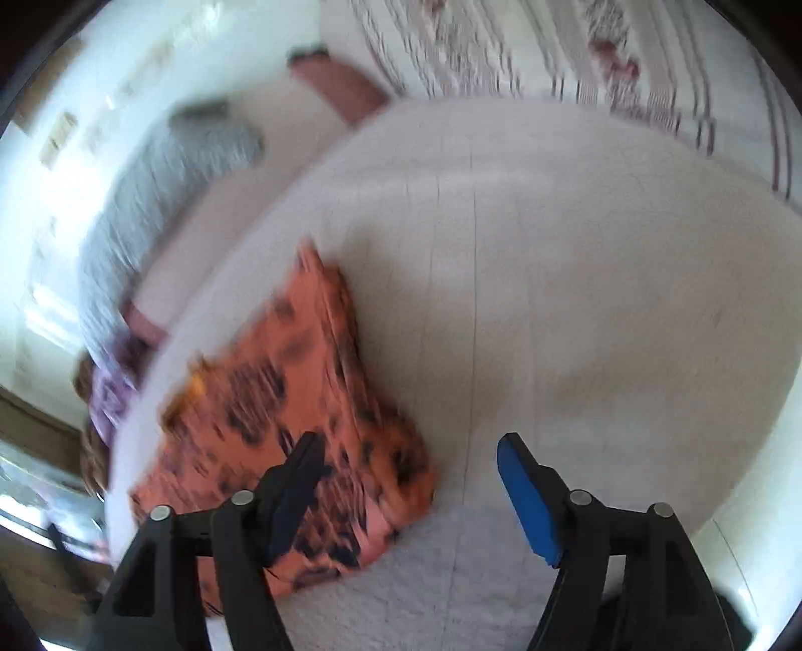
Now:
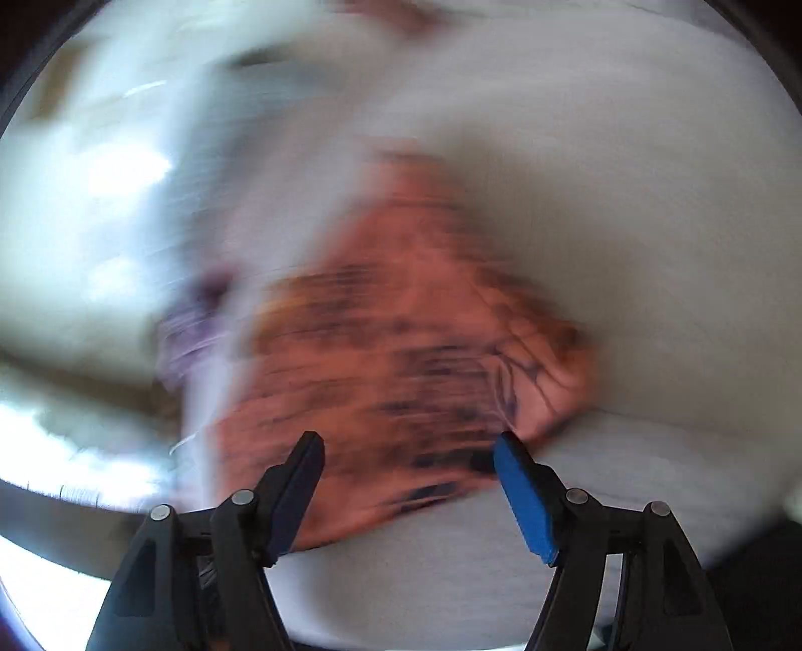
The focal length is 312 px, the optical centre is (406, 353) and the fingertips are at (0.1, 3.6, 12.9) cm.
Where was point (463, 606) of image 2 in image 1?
out of view
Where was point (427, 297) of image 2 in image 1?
[306, 402]
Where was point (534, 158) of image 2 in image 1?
[412, 263]
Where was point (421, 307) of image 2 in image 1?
[301, 411]
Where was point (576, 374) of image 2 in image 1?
[412, 494]
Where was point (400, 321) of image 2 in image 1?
[287, 422]
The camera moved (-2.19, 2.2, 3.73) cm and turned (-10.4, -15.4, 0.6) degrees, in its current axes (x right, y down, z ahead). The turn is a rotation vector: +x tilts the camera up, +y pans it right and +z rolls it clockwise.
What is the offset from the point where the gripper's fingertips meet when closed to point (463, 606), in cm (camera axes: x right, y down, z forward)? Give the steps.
In image 1: out of view, so can't triangulate
Depth ≈ 12.2 cm
Right of the camera ≈ 3.1 cm
Down from the camera ≈ 13.4 cm
From the fingertips = (right, down, depth) − fingertips = (3.1, 13.4, 12.2) − (0.1, 3.6, 12.9) = (3.0, 9.8, -0.7) cm
Between the fingers? no
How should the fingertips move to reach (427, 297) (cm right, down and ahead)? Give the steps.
In image 1: (306, 402)
Lens distortion: too large to triangulate
Depth ≈ 19.0 cm
Right of the camera = (x − centre x) × depth / focal length = (427 − 406) × 19.0 / 312 = 1.3 cm
Down from the camera = (y − centre y) × depth / focal length = (297 − 353) × 19.0 / 312 = -3.4 cm
From the fingertips = (right, down, depth) − fingertips = (1.3, -3.4, 19.0) − (0.1, 3.6, 12.9) = (1.2, -7.0, 6.1) cm
Between the fingers? no
